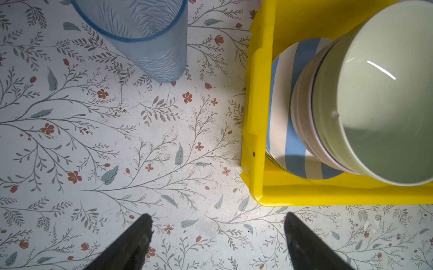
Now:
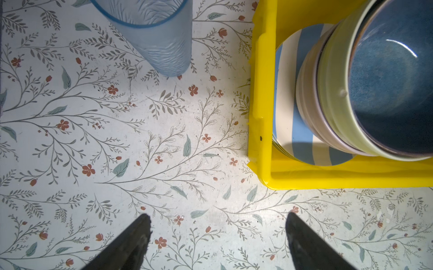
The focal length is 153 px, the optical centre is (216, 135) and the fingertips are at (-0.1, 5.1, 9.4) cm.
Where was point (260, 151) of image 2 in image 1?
[253, 167]
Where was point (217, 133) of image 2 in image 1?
[210, 142]
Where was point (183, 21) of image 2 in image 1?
[177, 33]
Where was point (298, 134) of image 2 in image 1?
[291, 147]
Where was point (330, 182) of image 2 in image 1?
[320, 199]
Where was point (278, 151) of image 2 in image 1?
[271, 163]
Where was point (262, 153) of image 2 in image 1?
[255, 169]
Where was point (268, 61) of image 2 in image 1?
[263, 76]
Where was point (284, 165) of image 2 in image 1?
[276, 179]
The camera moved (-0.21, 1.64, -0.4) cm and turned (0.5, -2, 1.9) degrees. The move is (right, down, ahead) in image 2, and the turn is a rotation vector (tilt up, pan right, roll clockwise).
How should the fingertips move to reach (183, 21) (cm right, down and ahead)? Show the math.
In image 1: (177, 33)
Lens distortion: small
Corrected for the turn = (177, 33) rotated by (-0.5, 2, -1.9) degrees = (180, 37)
Disparity in y = 37 − 21 = 16 px
Pixels from centre = 37 − 135 = -98 px
Depth = (focal length × move down − pixels from centre × move ahead) / disparity = (153 × 1.64 − (-98) × (-0.4)) / 16 = (250.92 − 39.2) / 16 = 211.72 / 16 = 13.2 cm
Right of the camera ≈ -2.9 cm
Down from the camera ≈ -9.3 cm
From the fingertips = (right, down, depth) − fingertips = (-2.9, -9.3, 13.2) − (-0.1, 5.1, 9.4) = (-2.8, -14.4, 3.8) cm
If I closed now, would that point be between the fingertips? no
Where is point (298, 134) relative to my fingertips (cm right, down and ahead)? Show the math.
In image 1: (291, 147)
Lens distortion: small, but non-square pixels can throw off triangulation
Depth by eye ≈ 23.5 cm
Right of the camera ≈ 12.6 cm
Down from the camera ≈ 0.0 cm
From the fingertips = (right, down, depth) − fingertips = (12.6, 0.0, 23.5) − (-0.1, 5.1, 9.4) = (12.7, -5.1, 14.1) cm
If I closed now, would that point be between the fingertips? no
